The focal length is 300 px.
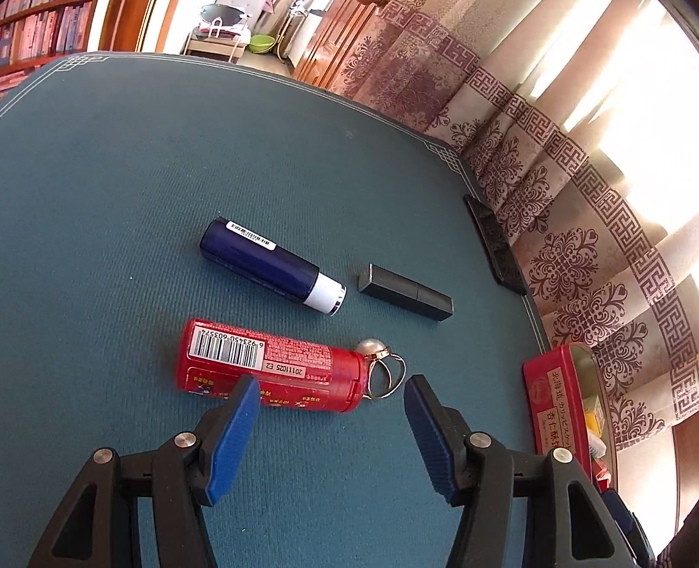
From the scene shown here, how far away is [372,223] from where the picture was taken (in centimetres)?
26.9

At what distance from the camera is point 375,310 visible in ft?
0.70

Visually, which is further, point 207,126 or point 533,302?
point 533,302

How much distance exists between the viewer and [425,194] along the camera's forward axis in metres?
0.37

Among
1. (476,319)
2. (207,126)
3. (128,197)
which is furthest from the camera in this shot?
(476,319)

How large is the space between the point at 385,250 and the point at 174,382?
0.19 m

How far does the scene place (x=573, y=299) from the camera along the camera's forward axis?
0.36 metres

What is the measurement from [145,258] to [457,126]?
58.8cm

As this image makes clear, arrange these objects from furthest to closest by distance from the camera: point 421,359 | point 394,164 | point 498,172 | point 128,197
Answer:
point 498,172 → point 394,164 → point 421,359 → point 128,197

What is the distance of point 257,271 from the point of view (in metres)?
0.16

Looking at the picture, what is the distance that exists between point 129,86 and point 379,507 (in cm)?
45.1

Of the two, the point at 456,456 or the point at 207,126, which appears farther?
the point at 207,126

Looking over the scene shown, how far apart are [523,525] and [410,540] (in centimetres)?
14.9

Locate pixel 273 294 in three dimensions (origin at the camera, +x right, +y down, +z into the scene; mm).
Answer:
(-46, 6, 178)

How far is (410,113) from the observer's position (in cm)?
50.3

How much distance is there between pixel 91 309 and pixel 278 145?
225mm

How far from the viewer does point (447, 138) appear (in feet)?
1.79

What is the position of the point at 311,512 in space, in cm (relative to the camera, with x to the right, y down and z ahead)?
(-1.8, 11.6, 11.9)

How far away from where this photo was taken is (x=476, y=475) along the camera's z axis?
6.2 cm

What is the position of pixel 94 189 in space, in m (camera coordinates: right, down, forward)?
(-0.175, -0.071, 0.143)

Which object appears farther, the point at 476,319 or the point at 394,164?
the point at 394,164

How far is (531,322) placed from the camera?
35.3 centimetres

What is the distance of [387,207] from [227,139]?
17.1 cm
